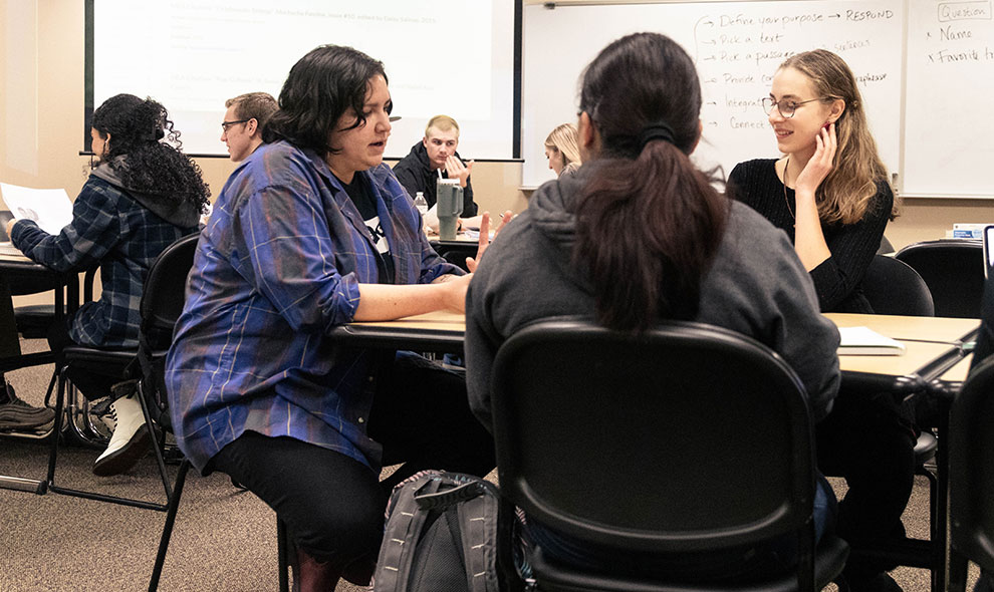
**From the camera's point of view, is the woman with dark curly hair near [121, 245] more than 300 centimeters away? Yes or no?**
yes

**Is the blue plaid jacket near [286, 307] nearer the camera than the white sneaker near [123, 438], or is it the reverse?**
the blue plaid jacket

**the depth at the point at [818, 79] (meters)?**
3.624 meters

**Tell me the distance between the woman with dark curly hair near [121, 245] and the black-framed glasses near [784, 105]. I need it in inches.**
80.1 inches

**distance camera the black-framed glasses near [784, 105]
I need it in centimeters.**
364.8 centimeters

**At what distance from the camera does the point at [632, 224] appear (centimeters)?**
229.9 centimeters

